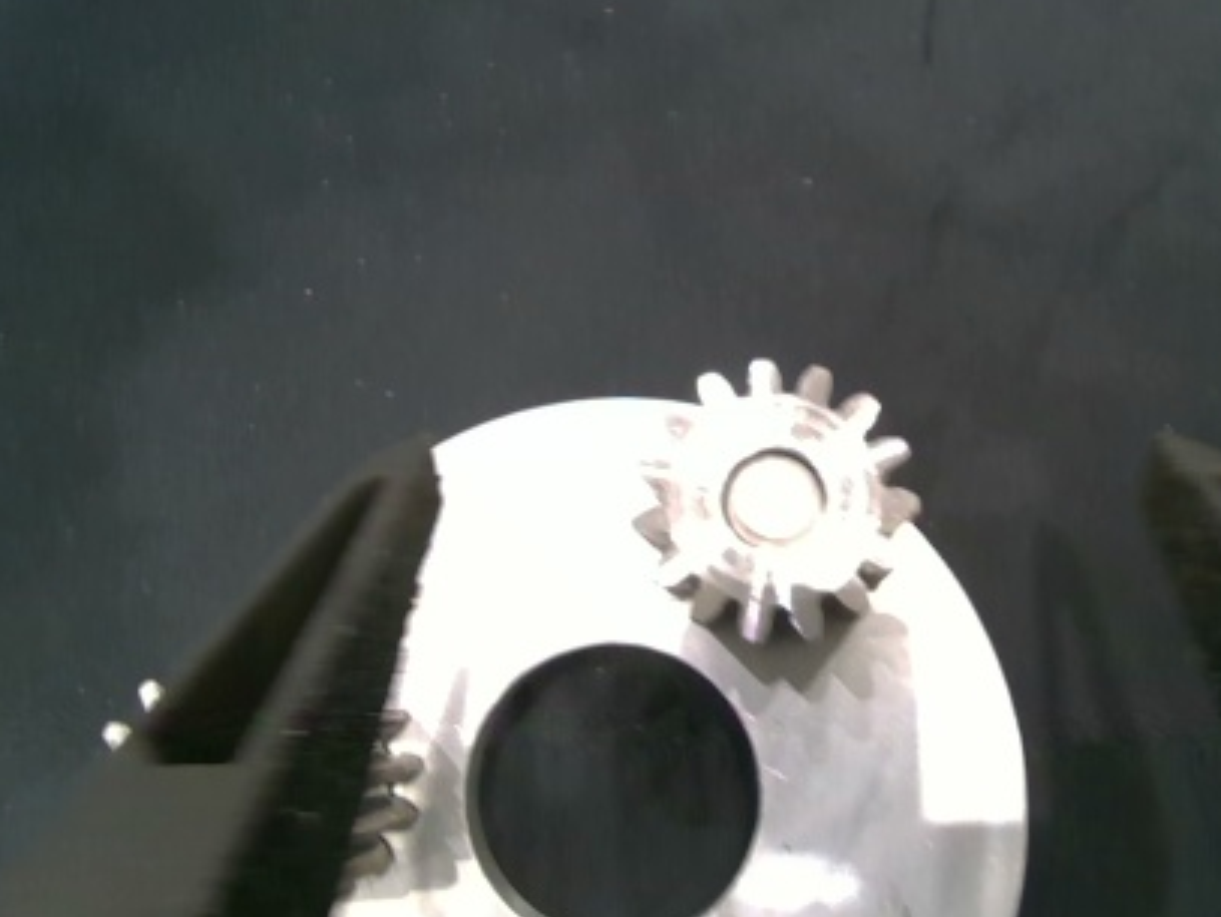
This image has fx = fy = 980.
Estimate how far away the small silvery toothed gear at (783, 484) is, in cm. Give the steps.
Real span ≈ 3.5 cm
Endpoints: (707, 625), (829, 400)
Apparent span = √((829 - 707)² + (625 - 400)²) = 256 px
Depth = focal length × real span / apparent span = 980 × 3.5 / 256 = 13.4 cm
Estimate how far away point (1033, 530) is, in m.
0.171
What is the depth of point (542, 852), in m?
0.167
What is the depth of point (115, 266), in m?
0.195
